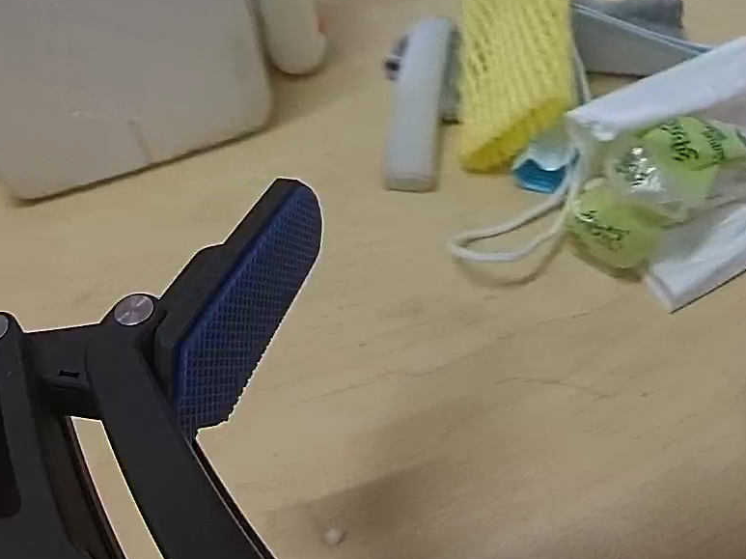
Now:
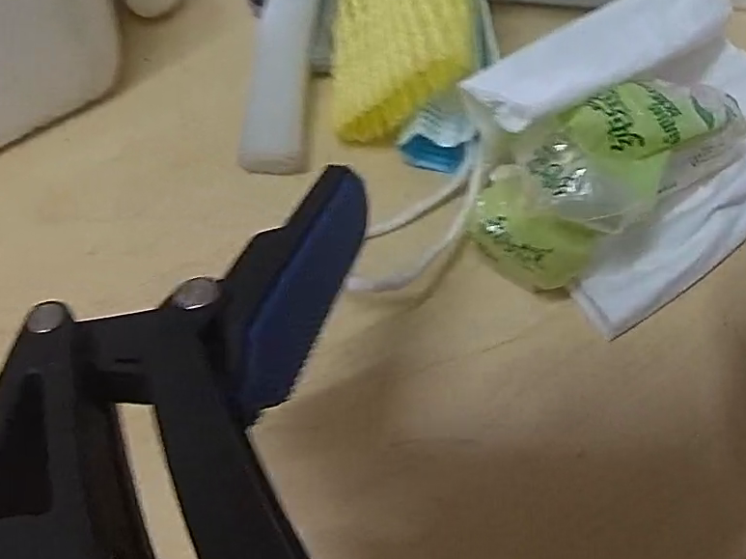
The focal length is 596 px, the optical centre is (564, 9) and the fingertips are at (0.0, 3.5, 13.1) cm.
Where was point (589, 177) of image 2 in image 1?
[658, 174]
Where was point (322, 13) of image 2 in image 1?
[448, 76]
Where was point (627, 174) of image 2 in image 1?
[686, 178]
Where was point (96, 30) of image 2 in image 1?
[255, 77]
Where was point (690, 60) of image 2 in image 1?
[742, 112]
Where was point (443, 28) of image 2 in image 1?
[552, 76]
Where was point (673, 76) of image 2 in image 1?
[724, 118]
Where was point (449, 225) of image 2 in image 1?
[550, 225]
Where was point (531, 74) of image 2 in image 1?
[617, 108]
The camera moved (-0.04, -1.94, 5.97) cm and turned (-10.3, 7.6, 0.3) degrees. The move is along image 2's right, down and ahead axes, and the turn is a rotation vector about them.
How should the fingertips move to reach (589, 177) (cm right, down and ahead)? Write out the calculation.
In image 1: (658, 174)
Lens distortion: small
With the camera's turn undone = (658, 174) rotated by (10.3, -7.6, -0.3) degrees = (577, 61)
Disparity in y = 61 - 177 = -116 px
Pixels from centre = 61 - 9 = 52 px
Depth = (focal length × move down - pixels from centre × move ahead) / disparity = (596 × (-1.94) - 52 × 5.97) / (-116) = (-1156.24 - 310.44) / (-116) = -1466.68 / (-116) = 12.6 cm
Right of the camera = (x - centre x) × depth / focal length = (589 - 564) × 12.6 / 596 = 0.5 cm
Down from the camera = (y - centre y) × depth / focal length = (177 - 9) × 12.6 / 596 = 3.6 cm
From the fingertips = (right, down, depth) - fingertips = (0.5, 3.6, 12.6) - (0.0, 3.5, 13.1) = (0.5, 0.1, -0.5) cm
Between the fingers? yes
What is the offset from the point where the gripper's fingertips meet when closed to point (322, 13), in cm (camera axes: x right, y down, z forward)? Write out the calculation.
In image 1: (448, 76)
Lens distortion: small
With the camera's turn undone = (448, 76) rotated by (10.3, -7.6, -0.3) degrees = (364, -30)
Disparity in y = -30 - 13 = -43 px
Pixels from centre = -30 - 9 = -39 px
Depth = (focal length × move down - pixels from centre × move ahead) / disparity = (596 × (-1.94) - (-39) × 5.97) / (-43) = (-1156.24 - (-232.83)) / (-43) = -923.41 / (-43) = 21.5 cm
Right of the camera ≈ -9.3 cm
Down from the camera ≈ 0.2 cm
From the fingertips = (right, down, depth) - fingertips = (-9.3, 0.2, 21.5) - (0.0, 3.5, 13.1) = (-9.3, -3.3, 8.4) cm
Between the fingers? no
